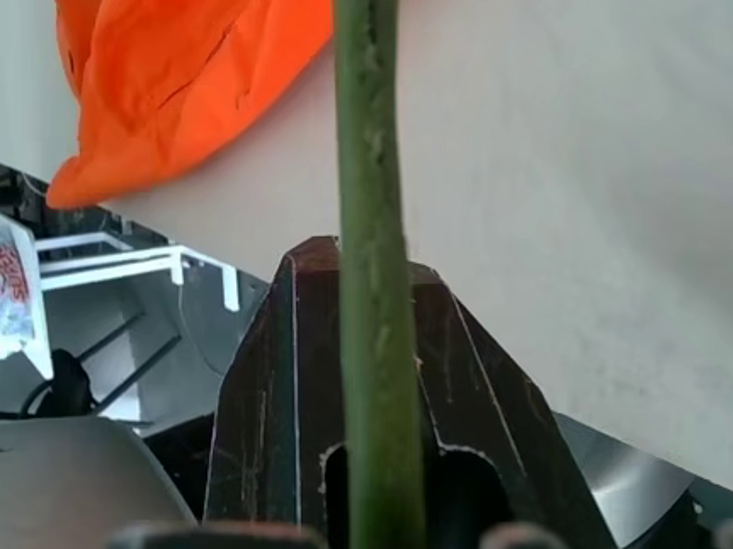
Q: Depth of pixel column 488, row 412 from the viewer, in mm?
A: 66mm
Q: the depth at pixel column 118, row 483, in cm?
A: 30.1cm
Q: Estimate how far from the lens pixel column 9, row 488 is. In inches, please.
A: 11.2in
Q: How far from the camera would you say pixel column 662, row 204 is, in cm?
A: 14.4cm
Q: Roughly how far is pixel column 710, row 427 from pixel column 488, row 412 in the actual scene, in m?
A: 0.102m
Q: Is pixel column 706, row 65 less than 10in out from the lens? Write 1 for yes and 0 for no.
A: 1
